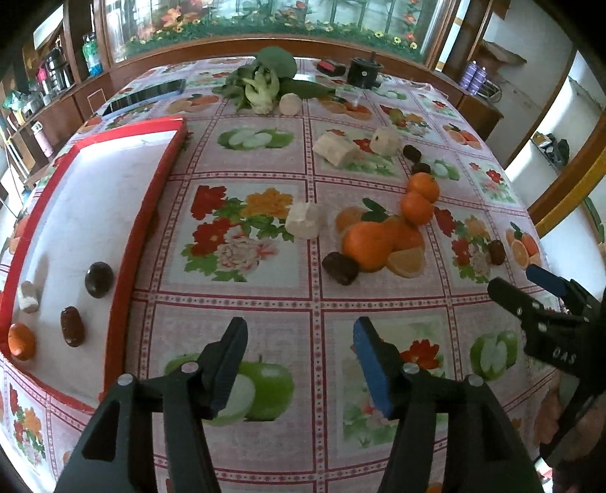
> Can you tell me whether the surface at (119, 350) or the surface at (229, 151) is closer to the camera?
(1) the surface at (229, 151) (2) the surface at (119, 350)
2
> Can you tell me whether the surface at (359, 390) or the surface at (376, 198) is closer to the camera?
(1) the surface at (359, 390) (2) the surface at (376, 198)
1
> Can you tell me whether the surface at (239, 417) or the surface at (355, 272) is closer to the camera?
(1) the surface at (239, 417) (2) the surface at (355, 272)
1
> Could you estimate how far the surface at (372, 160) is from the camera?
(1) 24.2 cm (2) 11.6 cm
1
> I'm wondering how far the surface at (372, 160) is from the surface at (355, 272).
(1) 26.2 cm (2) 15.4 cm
2
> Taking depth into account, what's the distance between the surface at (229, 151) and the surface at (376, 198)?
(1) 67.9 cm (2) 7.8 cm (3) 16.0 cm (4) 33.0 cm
3
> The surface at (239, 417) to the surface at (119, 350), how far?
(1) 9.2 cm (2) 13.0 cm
1
